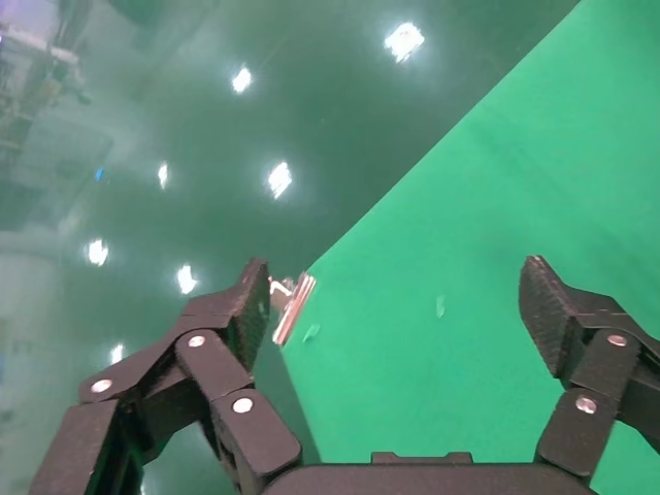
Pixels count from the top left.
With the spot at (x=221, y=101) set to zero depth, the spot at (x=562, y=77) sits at -28.9 cm.
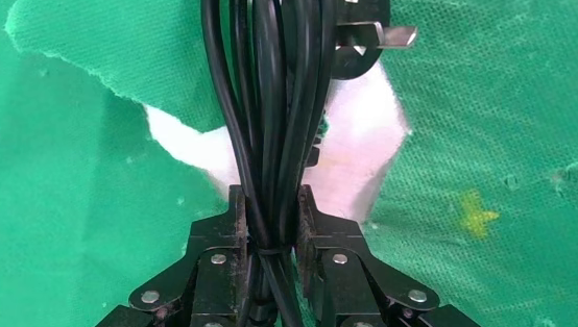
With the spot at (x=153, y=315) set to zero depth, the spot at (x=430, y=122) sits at 6.3 cm.
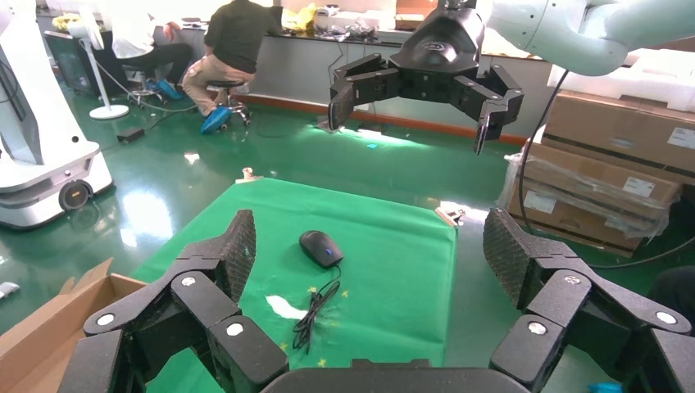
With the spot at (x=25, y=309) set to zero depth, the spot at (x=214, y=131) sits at 132.2 cm.
